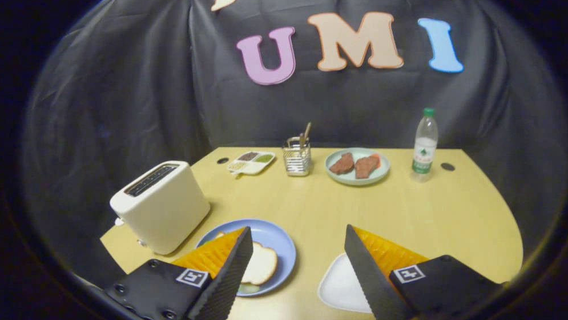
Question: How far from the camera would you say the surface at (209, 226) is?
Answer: 42.0 centimeters.

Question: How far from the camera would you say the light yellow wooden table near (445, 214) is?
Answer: 30.3 centimeters.

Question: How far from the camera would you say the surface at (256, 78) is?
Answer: 78.1 centimeters.

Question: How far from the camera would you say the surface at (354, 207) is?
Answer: 41.9 centimeters.

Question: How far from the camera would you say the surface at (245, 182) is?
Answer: 60.6 centimeters.

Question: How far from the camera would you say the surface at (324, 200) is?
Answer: 46.6 centimeters.

